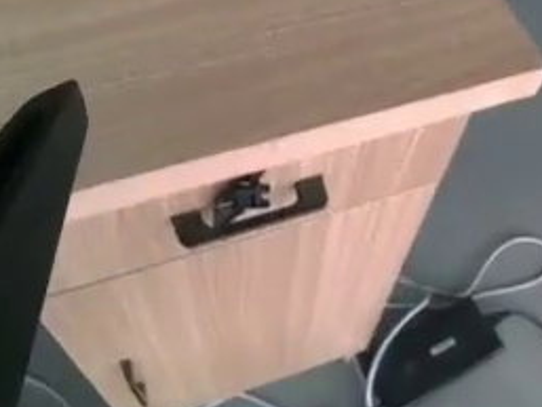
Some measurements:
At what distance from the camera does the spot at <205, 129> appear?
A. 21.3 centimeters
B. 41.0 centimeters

B

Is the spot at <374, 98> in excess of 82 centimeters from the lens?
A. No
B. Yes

A

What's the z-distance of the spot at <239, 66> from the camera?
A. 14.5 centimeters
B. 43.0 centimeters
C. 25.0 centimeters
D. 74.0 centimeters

B

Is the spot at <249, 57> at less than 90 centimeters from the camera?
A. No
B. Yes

B

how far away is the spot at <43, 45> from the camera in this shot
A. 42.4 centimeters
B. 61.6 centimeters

A

